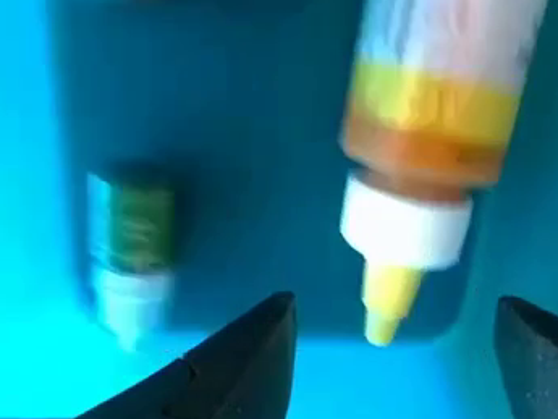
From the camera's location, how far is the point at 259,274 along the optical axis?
134 mm

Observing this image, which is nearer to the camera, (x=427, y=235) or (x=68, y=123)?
(x=427, y=235)

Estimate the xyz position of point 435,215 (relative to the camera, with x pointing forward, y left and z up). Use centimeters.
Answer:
(9.7, -3.0, -0.1)

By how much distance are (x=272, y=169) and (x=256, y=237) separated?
0.018 m

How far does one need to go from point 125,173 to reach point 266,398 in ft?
0.218

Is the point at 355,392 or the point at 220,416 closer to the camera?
the point at 220,416

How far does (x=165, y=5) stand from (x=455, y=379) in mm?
121

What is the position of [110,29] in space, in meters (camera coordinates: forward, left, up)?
(0.117, 0.034, 0.037)

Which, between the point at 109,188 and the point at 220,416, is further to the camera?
the point at 109,188

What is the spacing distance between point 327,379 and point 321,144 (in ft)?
0.216

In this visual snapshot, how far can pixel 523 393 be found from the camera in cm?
8.7

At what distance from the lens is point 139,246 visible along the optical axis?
12.3 centimetres

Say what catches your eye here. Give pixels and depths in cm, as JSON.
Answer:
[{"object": "green vial", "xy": [133, 245], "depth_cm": 12.3}, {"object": "orange bottle", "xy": [450, 89], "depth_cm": 8.8}]

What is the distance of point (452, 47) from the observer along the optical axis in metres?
0.086

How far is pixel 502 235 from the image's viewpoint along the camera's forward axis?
0.130m

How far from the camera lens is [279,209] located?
0.128m

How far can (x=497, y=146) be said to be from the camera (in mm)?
94

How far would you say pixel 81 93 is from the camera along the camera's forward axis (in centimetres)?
12.1
